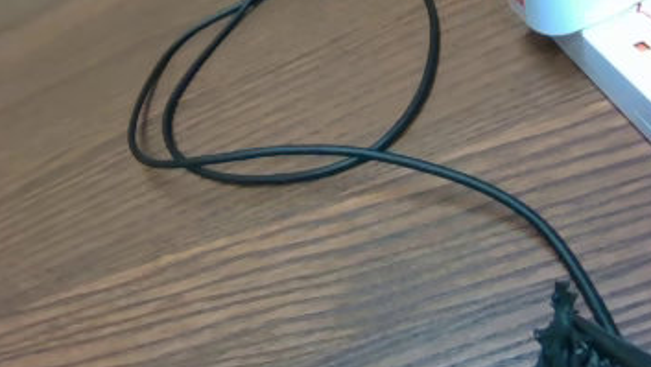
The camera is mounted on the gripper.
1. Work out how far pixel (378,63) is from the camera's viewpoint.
32.4 cm
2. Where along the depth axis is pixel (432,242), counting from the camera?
24.4 cm
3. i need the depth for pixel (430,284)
23.3 cm
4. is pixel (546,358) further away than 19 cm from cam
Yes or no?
No
